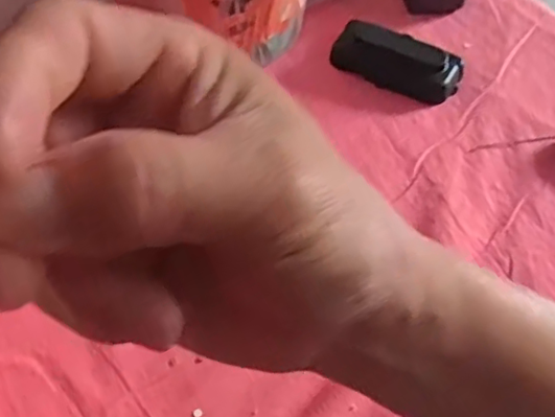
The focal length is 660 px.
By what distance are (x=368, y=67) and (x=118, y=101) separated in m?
0.43

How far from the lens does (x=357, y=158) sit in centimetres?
53.0

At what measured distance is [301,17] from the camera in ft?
1.93

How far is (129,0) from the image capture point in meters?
0.53

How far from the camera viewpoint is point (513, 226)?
1.612ft

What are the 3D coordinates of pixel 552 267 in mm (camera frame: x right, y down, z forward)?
(190, 41, 472)

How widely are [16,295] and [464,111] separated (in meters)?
0.48

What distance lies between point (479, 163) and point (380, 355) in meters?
0.35

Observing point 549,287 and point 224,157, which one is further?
point 549,287

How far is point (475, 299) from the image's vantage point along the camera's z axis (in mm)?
222

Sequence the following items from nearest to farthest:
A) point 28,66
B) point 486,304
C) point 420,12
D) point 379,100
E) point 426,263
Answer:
point 28,66
point 426,263
point 486,304
point 379,100
point 420,12

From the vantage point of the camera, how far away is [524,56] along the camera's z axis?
0.60 meters

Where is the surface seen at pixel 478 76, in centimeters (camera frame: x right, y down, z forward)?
(16.8, -11.0, 57.9)

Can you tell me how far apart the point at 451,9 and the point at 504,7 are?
1.90 inches

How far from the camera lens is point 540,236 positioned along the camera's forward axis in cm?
48.9

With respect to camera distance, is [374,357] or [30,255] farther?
[374,357]

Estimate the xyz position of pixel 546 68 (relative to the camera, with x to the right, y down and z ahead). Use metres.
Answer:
(0.229, -0.119, 0.592)

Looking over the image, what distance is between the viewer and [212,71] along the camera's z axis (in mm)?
170

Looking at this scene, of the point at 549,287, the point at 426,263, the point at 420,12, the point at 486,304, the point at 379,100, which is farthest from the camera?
the point at 420,12

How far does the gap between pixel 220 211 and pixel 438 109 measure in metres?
0.45

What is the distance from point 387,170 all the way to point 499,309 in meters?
0.30

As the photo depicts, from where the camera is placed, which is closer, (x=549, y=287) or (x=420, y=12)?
(x=549, y=287)

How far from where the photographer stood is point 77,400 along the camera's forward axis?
399 mm
